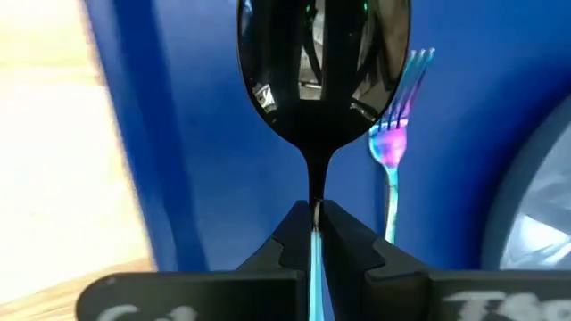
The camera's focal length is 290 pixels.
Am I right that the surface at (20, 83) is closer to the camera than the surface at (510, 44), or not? yes
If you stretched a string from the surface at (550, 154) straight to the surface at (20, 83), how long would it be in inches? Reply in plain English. The actual distance between the surface at (550, 154) and the surface at (20, 83) is close to 11.5 in.
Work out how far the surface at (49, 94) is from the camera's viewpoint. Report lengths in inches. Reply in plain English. The distance from the camera to the surface at (49, 94) is 5.1 in.
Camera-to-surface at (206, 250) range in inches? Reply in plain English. From the viewpoint of this photo, the surface at (206, 250) is 6.6 in away.
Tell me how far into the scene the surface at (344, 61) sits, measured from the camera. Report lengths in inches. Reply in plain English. Measured from the camera, the surface at (344, 61) is 3.2 in away.
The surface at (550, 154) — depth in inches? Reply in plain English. The surface at (550, 154) lies at roughly 7.2 in from the camera.
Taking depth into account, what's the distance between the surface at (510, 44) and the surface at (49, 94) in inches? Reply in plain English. The direct distance between the surface at (510, 44) and the surface at (49, 94) works out to 10.5 in.
